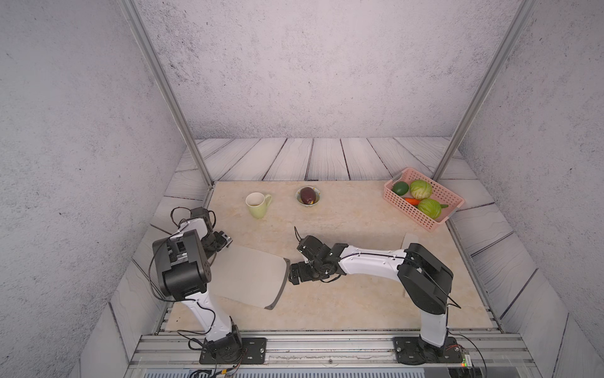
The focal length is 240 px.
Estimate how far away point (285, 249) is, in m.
0.986
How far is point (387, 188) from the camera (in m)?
1.107
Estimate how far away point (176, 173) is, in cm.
98.5
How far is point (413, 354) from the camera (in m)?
0.734
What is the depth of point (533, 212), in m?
0.720
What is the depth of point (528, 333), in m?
0.749
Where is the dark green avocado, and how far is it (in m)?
(400, 188), 1.151 m
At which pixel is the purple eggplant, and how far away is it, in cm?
(308, 195), 110.0 cm
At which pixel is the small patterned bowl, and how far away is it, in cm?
(308, 196), 108.9 cm
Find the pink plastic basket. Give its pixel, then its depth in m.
(440, 192), 1.113 m
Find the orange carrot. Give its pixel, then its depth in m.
(413, 202), 1.108 m
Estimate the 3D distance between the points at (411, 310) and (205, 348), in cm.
66.4
